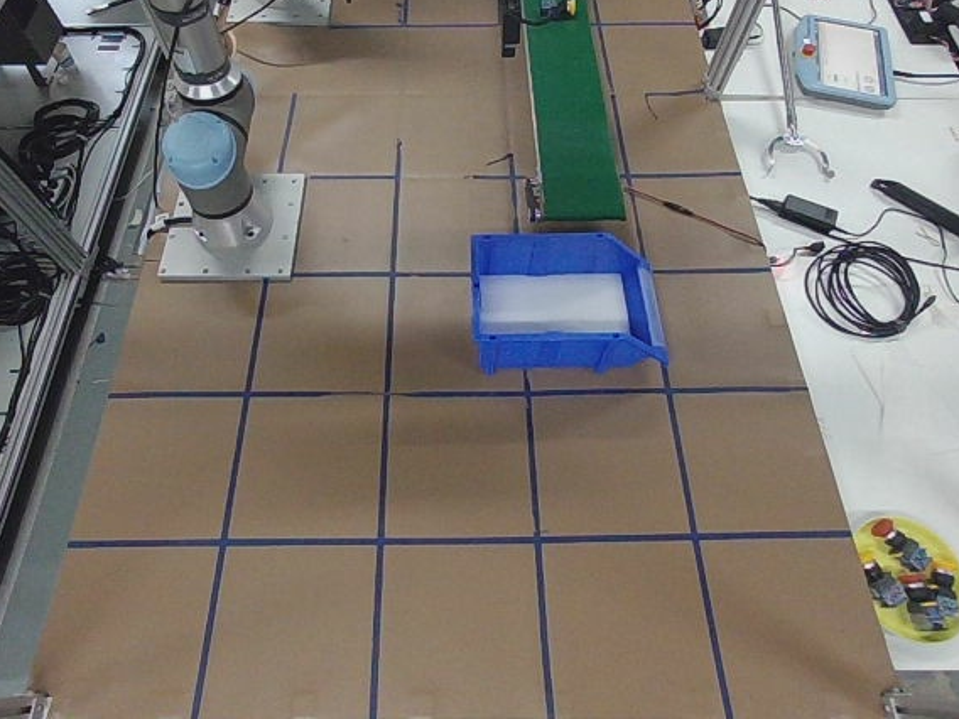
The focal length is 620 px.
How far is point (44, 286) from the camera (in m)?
1.93
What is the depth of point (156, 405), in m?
1.05
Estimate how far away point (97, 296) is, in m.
2.09
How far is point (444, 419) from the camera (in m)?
1.04
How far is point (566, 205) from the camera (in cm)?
117.1
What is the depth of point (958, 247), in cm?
129.1
